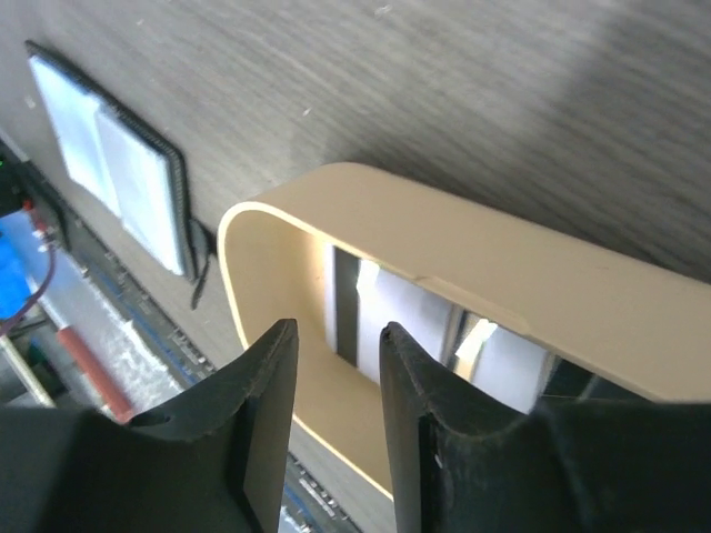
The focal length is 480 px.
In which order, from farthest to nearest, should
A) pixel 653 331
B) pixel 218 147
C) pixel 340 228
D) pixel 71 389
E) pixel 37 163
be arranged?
pixel 71 389, pixel 37 163, pixel 218 147, pixel 340 228, pixel 653 331

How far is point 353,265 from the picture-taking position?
0.557ft

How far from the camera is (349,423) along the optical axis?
0.182m

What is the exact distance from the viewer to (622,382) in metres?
0.080

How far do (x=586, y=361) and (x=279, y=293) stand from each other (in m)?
0.117

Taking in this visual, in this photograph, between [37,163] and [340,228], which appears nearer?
[340,228]

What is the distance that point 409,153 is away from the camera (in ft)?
0.474

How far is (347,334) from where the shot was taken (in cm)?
19.0

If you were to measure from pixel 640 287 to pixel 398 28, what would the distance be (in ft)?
0.284

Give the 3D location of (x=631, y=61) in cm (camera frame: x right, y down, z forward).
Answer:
(5.5, -4.1, 9.6)

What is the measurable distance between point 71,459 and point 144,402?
73.0 centimetres

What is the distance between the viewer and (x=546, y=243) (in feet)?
0.364

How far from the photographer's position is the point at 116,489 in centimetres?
3.9

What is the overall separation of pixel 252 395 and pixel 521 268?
6.1 cm

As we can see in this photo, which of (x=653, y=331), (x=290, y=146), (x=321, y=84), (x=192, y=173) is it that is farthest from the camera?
(x=192, y=173)

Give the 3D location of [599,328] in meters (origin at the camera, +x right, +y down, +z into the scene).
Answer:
(0.044, 0.011, 0.088)

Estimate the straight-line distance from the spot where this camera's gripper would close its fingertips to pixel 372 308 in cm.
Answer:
2.8

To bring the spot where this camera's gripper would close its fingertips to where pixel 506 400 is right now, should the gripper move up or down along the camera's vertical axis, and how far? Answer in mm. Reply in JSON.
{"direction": "down", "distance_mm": 22}

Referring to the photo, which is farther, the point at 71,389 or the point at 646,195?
the point at 71,389

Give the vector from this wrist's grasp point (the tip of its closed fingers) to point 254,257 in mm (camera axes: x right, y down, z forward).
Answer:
(-28, -23, 13)

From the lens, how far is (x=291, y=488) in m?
0.393

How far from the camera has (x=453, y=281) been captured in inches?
3.85

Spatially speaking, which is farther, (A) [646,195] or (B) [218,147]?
(B) [218,147]

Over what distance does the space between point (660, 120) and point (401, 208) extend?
5.8cm

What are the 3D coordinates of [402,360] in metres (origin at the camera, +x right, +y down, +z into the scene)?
(0.010, 0.021, 0.107)

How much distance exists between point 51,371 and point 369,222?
4523mm

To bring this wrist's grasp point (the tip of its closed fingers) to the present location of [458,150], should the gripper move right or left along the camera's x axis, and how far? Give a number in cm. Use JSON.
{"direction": "right", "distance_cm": 3.4}
